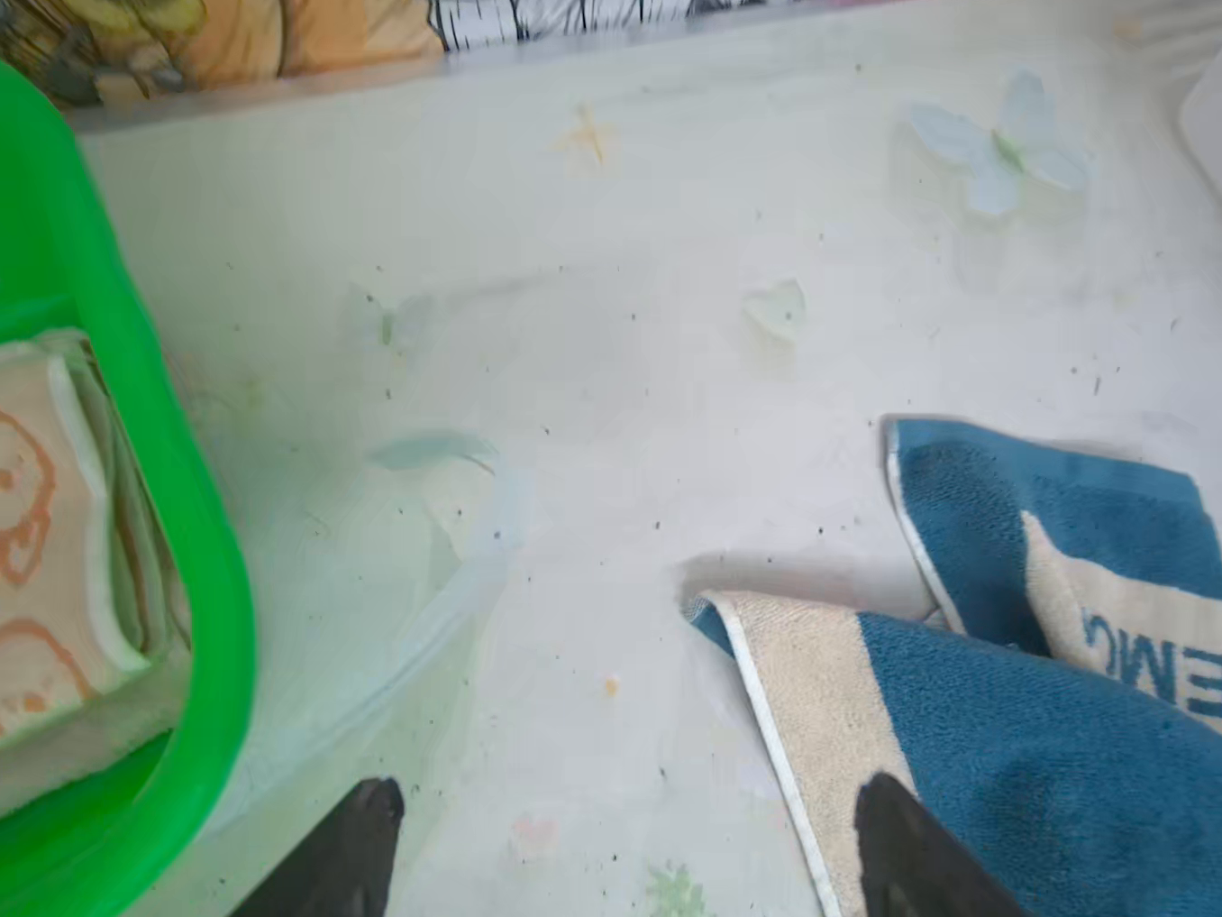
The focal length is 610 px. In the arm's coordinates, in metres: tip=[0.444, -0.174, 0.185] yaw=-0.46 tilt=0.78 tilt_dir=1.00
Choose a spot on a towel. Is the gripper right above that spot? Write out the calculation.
Towel: at (1183, 870)
Spot straight below the gripper: (580, 731)
Error right in the image ≈ 0.237 m
Error up in the image ≈ -0.049 m
Image right, in the arm's axes = (cos(yaw), sin(yaw)) = (cos(-0.46), sin(-0.46)) = (0.896, -0.444)
Image up, in the arm's axes = (-sin(yaw), cos(yaw)) = (0.444, 0.896)
Move = error right * image right + error up * image up = 0.237 * (0.896, -0.444) + (-0.049) * (0.444, 0.896) = (0.191, -0.149) m
Goal = tip + move = (0.444, -0.174) + (0.191, -0.149) = (0.635, -0.323) m
Length of the move = sqrt(0.191^2 + (-0.149)^2) = 0.242 m
Lined up (within 0.02 m)? 0.242 >= 0.02, so no
